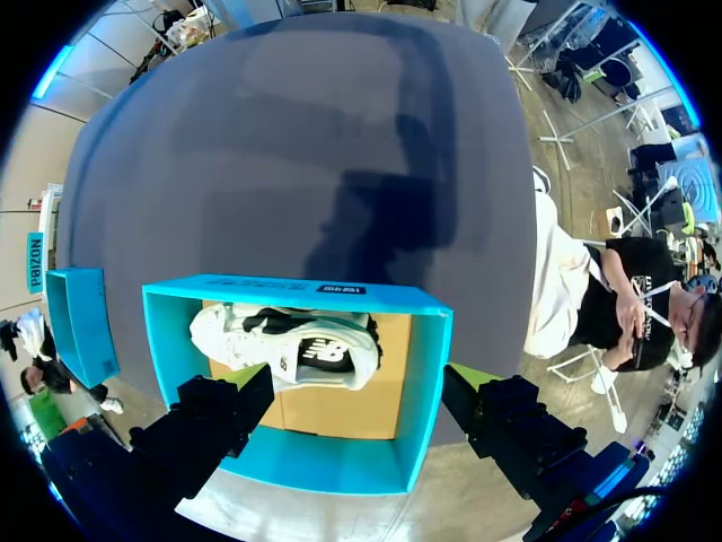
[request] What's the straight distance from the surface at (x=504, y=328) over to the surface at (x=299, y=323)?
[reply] ~34.3 centimeters
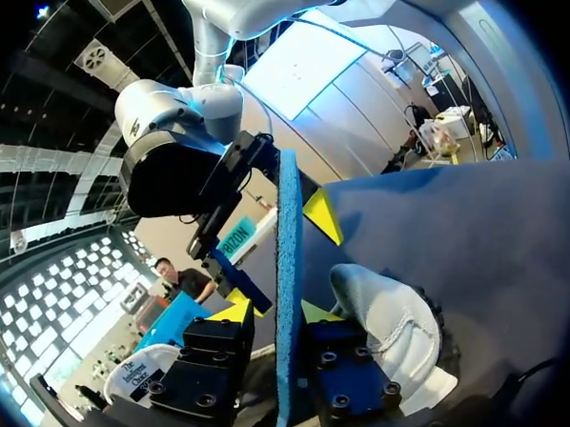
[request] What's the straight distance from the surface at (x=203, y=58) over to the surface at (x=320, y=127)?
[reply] ~180.0 centimeters
